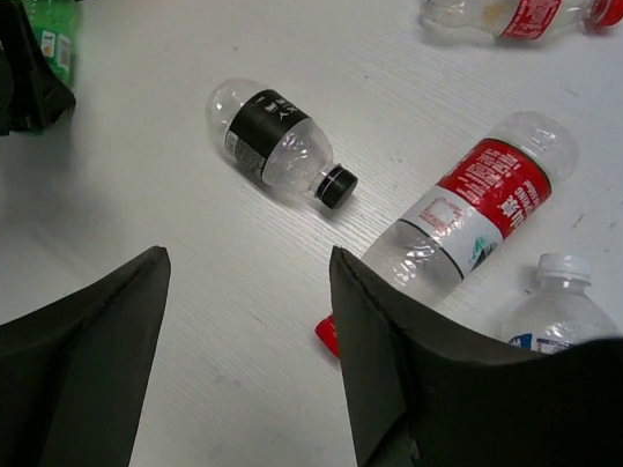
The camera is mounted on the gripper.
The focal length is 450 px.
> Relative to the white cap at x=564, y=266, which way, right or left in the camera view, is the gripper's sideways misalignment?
left
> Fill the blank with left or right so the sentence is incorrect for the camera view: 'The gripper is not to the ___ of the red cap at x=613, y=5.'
left
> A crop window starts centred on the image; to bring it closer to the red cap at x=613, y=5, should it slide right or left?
right
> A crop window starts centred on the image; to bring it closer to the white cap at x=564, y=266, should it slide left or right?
right
